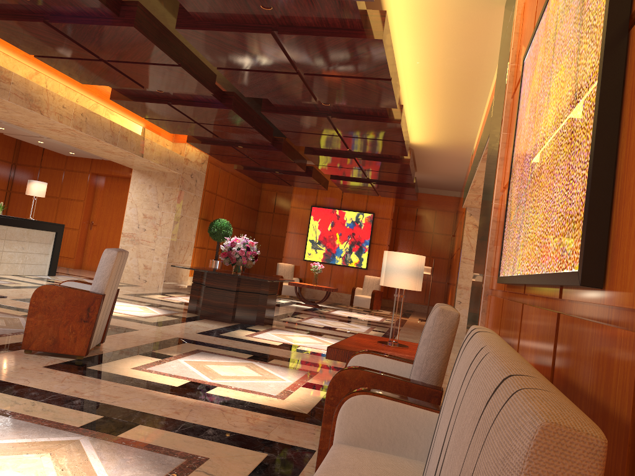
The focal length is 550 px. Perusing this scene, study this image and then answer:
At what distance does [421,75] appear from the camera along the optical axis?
27.7 ft

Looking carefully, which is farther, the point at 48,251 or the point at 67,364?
the point at 48,251

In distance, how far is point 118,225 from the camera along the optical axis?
15177mm

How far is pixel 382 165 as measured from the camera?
37.0ft

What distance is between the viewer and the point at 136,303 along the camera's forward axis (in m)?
9.22

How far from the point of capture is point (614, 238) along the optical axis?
1410 millimetres

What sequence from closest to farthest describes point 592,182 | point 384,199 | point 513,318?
point 592,182 < point 513,318 < point 384,199

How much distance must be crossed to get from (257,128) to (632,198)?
8.83 metres

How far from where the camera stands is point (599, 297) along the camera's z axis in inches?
58.0

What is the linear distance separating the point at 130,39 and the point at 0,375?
153 inches

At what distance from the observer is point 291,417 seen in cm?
385

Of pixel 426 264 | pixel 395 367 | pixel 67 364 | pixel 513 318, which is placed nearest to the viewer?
pixel 513 318

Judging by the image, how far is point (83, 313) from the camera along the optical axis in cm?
463

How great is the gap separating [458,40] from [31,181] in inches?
358

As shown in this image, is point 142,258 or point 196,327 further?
point 142,258

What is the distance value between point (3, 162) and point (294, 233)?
850 cm

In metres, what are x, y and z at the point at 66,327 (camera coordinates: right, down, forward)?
(-2.10, 0.94, 4.61)

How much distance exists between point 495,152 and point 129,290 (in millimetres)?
8560

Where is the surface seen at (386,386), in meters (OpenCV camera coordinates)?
(0.34, 0.84, 2.72)

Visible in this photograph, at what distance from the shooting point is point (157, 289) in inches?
493

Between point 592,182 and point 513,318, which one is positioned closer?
point 592,182

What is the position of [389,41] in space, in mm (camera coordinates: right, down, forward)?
(742, -1806, 5694)

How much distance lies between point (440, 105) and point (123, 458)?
831cm
